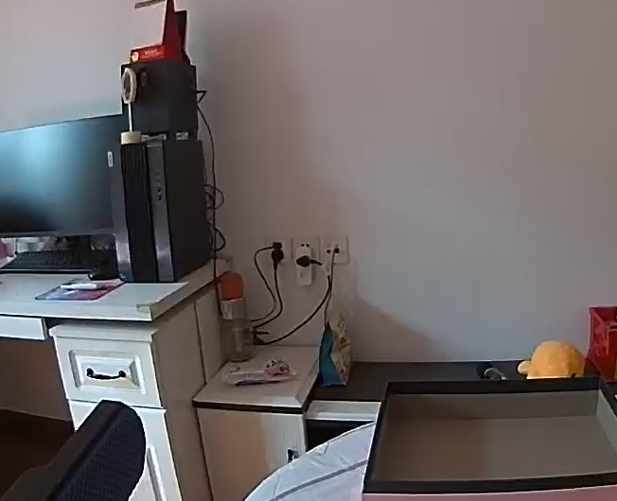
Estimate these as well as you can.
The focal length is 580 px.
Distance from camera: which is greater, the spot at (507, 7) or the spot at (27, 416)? The spot at (27, 416)
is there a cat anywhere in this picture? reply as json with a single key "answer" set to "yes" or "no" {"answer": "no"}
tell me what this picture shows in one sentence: a room corner with a monitor and black computer tower on a white desk, cords plugged into wall outlets, a low cabinet with a few items on it, and an open, empty-looking box in front.
